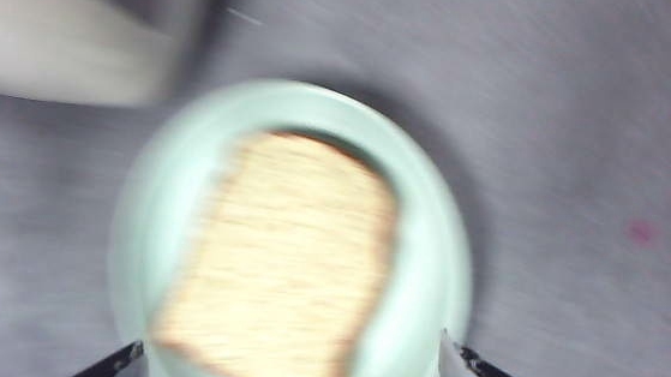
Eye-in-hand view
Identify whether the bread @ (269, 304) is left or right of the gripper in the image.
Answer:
left
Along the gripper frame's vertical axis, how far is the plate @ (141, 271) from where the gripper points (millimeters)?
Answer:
down by 59 mm
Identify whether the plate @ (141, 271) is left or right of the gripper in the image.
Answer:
left
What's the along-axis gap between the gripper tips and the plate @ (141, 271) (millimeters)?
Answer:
around 188 mm
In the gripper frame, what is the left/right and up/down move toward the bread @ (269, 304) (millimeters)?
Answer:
left by 14 mm; down by 60 mm
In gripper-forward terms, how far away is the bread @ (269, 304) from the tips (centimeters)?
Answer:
around 14.7 cm
